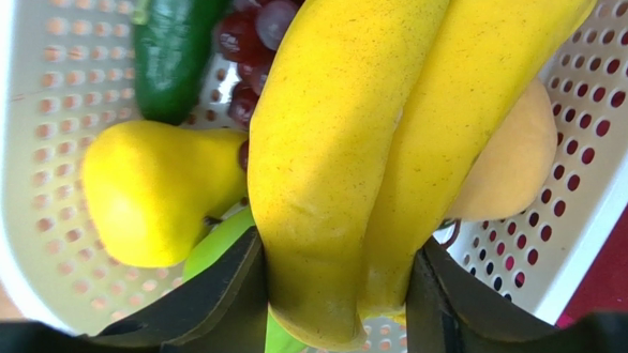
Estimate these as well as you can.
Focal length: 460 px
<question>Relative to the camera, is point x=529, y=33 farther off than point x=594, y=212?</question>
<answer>no</answer>
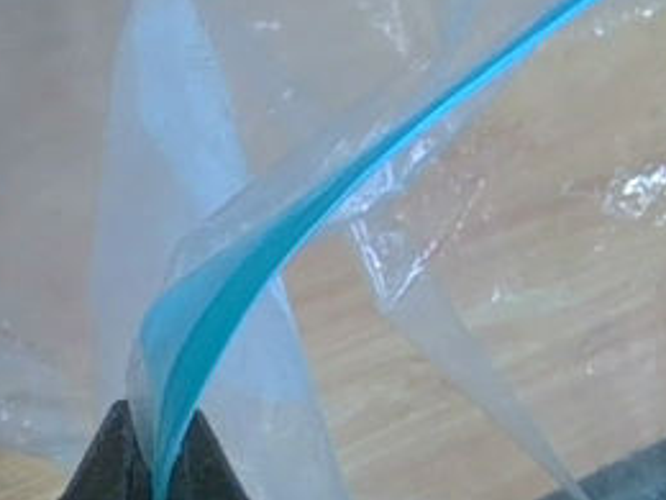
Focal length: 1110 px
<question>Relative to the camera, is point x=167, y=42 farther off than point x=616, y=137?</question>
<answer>no</answer>
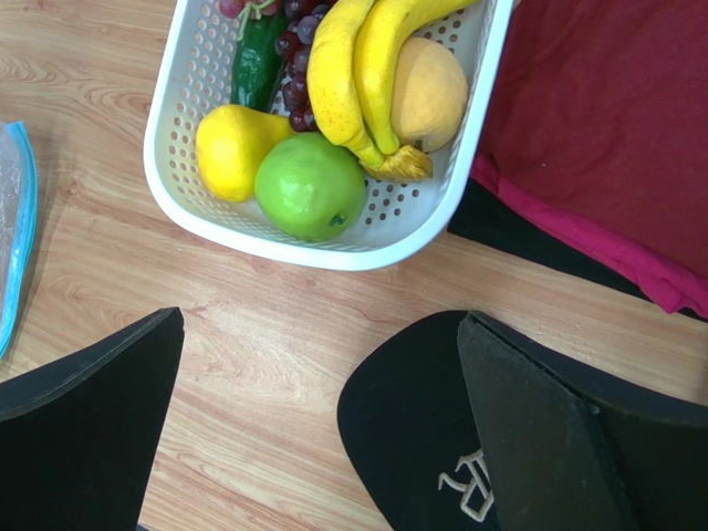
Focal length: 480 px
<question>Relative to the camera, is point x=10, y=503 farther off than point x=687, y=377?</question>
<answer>no</answer>
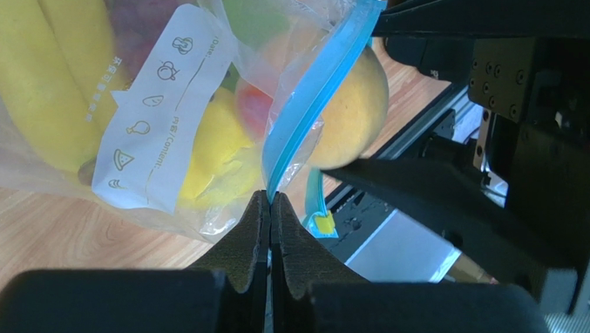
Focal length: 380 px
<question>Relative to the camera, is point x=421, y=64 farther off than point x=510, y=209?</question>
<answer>yes</answer>
